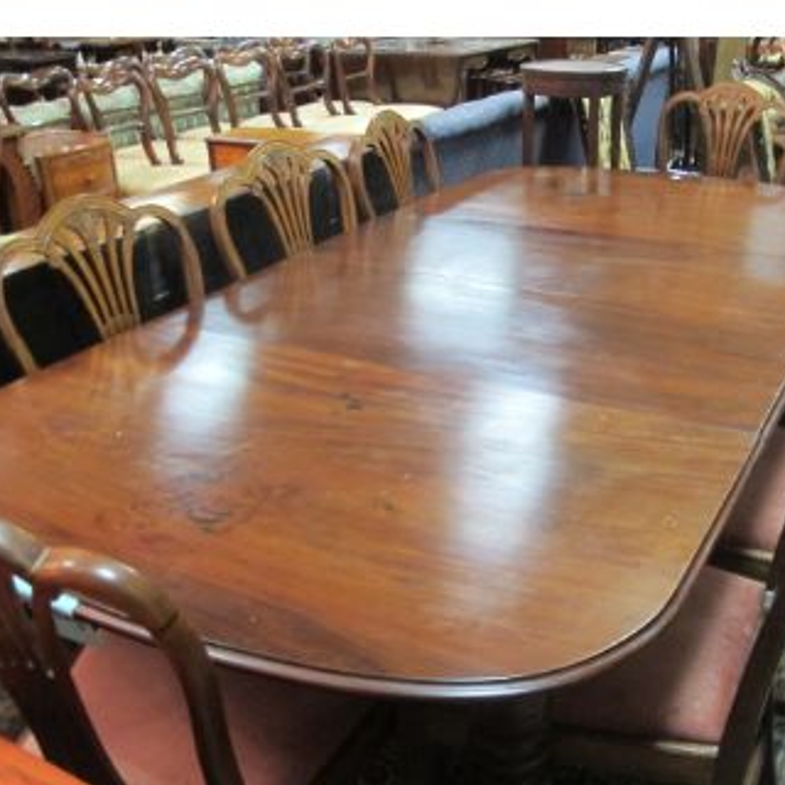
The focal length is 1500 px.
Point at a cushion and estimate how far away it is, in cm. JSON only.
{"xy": [165, 734], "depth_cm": 227.1}
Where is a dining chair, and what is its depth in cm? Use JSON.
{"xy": [727, 648], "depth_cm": 245.1}
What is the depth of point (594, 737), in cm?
235.8
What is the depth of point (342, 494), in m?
2.300
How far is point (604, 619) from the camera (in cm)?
206.1
